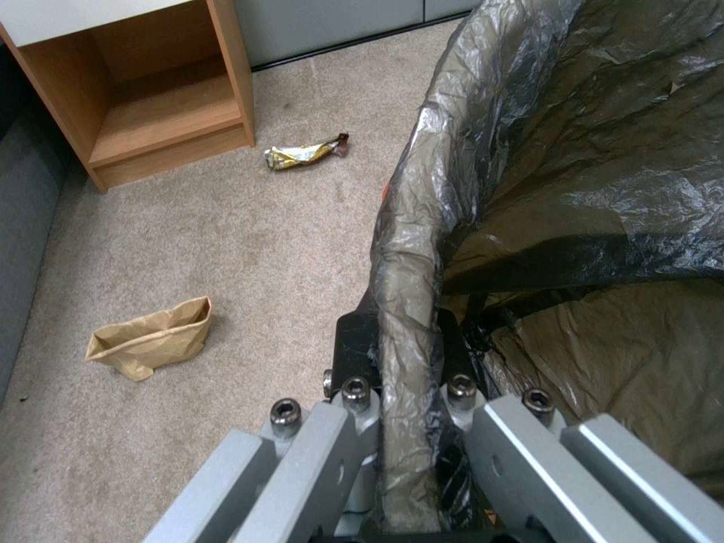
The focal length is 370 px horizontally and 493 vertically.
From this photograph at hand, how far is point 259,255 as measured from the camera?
0.79m

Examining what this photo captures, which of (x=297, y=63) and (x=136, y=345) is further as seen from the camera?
(x=297, y=63)

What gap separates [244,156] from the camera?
0.98 meters

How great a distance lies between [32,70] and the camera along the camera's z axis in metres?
0.78

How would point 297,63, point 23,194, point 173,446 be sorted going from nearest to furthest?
point 173,446 → point 23,194 → point 297,63

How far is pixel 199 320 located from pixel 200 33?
2.460 feet

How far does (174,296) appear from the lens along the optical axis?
0.76 meters

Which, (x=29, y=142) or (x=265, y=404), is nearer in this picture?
(x=265, y=404)

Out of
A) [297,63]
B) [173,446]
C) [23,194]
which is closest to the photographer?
[173,446]

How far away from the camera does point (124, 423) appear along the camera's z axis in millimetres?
636

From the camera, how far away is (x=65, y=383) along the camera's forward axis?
0.69 m

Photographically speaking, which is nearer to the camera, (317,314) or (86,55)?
(317,314)

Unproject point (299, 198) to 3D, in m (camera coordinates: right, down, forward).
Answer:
(-0.143, -0.133, 0.868)

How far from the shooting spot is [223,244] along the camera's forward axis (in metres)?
0.82

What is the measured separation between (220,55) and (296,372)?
854 millimetres

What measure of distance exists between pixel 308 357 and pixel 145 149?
2.137ft

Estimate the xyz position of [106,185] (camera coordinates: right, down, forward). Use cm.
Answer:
(-68.2, -17.7, 97.8)

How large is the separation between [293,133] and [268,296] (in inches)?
16.44

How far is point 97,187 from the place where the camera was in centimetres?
96.2

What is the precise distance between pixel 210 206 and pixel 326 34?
0.61 m

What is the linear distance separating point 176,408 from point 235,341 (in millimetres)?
130

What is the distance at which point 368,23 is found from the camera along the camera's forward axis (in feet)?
3.92

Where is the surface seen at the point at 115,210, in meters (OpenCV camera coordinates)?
(-0.627, -0.122, 0.929)
